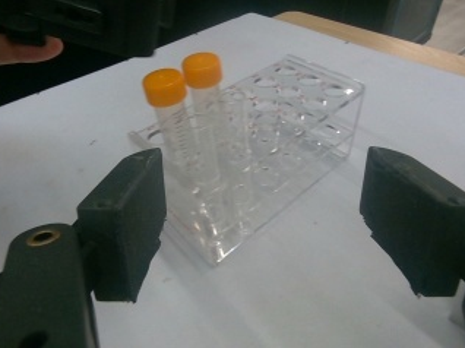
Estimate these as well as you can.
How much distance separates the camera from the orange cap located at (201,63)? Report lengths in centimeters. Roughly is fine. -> Approx. 16 cm.
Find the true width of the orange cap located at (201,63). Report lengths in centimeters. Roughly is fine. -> Approx. 2 cm.
